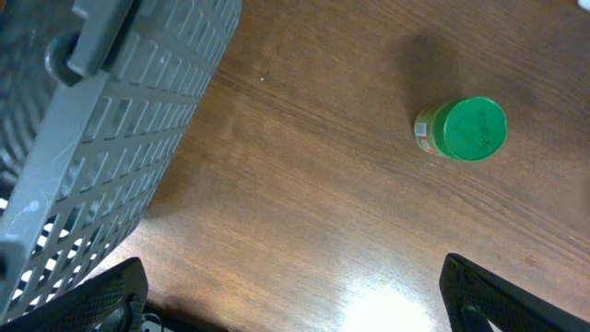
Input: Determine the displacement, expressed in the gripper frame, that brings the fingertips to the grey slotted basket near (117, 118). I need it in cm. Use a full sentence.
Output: Relative to the jaws and in their own frame, the grey slotted basket is 11.0 cm left, 1.8 cm up and 10.6 cm forward.
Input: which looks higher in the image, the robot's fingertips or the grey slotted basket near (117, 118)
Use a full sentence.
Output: The grey slotted basket near (117, 118) is higher in the image.
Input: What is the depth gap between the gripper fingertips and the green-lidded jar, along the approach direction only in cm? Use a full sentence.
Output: The green-lidded jar lies ahead of the gripper tips, along the gripper axis, by 22.0 cm.
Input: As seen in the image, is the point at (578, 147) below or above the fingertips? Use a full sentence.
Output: In the image, the point at (578, 147) is above the fingertips.
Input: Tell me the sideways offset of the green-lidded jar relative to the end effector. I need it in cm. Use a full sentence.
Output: The side offset from the fingertips to the green-lidded jar works out to 16.9 cm right.
